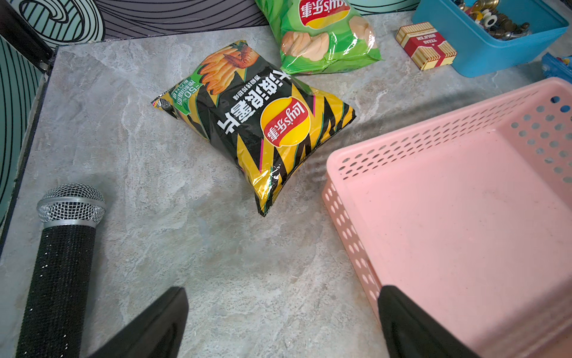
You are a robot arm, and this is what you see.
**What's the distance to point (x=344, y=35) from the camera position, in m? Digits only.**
0.293

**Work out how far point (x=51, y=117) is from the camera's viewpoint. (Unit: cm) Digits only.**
28.7

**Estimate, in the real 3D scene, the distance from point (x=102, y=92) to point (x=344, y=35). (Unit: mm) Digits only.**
376

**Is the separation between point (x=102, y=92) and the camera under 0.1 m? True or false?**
False

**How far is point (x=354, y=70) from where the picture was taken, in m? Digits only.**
0.357

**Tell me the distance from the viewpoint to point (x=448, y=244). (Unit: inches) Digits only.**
9.6

